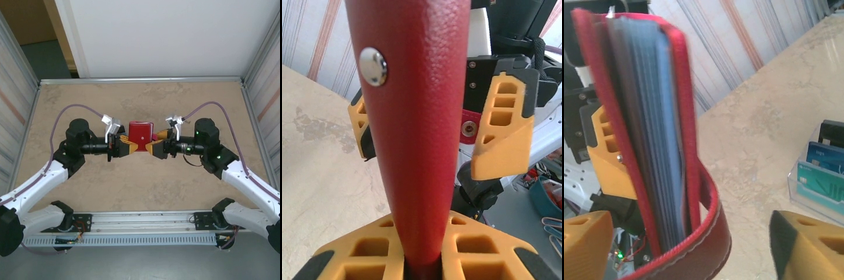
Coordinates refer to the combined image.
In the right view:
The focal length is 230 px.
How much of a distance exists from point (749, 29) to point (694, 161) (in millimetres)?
761

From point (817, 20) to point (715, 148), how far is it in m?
0.568

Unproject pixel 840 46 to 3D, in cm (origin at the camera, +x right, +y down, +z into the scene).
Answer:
(33.5, -22.9, 58.0)

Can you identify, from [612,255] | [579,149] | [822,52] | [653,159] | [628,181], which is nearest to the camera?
[653,159]

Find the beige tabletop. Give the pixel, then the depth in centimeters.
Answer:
(768, 122), 53.6 centimeters

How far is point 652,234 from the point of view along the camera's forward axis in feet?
0.256

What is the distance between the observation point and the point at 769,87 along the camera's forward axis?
627 mm

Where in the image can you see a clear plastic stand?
(826,205)

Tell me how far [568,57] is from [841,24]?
2.403ft

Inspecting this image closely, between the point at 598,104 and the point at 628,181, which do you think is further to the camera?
the point at 598,104

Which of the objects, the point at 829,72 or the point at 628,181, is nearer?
the point at 628,181

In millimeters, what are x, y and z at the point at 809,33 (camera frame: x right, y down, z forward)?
(319, -323, 707)

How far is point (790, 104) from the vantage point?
0.536 meters

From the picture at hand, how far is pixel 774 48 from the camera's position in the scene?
775 millimetres

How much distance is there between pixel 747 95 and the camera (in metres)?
0.658

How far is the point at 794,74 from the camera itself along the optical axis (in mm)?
607

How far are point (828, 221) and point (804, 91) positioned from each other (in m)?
0.320

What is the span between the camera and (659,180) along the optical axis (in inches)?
2.66

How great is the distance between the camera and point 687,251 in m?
0.062
